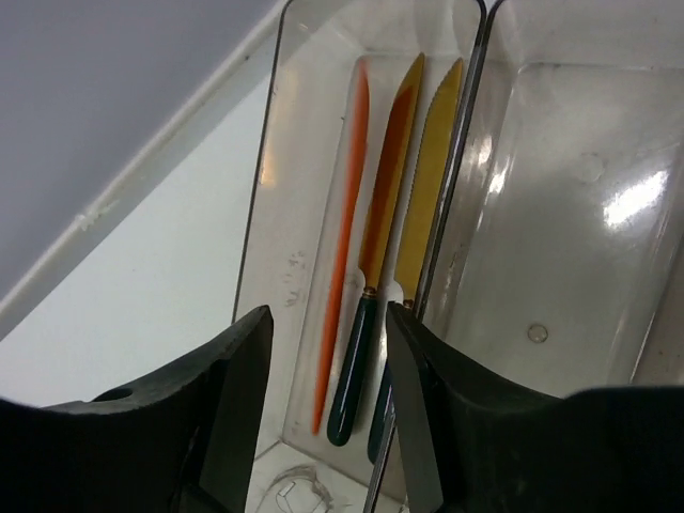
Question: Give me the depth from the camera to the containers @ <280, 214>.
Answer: About 24.2 centimeters from the camera.

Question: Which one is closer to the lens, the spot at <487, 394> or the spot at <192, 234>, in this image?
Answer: The spot at <487, 394> is closer.

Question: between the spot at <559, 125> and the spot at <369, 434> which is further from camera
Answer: The spot at <369, 434> is more distant.

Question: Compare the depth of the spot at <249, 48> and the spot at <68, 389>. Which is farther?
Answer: It's the spot at <68, 389>.

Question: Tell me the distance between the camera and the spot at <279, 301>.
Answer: The depth is 24.3 centimeters.

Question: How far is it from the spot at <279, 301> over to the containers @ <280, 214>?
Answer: Approximately 5.0 centimeters.

